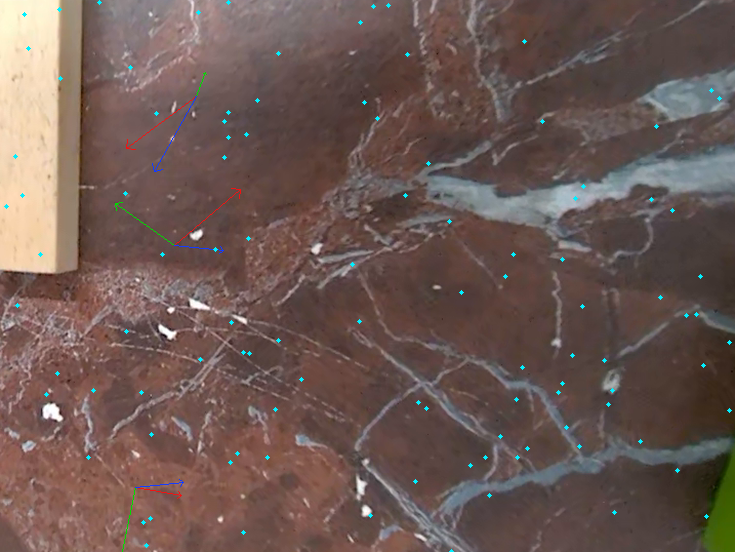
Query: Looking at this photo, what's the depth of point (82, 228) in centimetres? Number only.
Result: 17.7
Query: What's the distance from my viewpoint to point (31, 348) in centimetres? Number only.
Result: 18.1
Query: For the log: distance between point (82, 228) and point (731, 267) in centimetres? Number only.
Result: 14.7
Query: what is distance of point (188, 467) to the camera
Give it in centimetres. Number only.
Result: 18.3
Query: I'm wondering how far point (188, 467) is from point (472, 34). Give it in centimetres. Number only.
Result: 12.2
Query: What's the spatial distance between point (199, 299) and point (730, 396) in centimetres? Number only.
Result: 11.6
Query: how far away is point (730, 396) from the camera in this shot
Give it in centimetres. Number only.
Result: 17.9
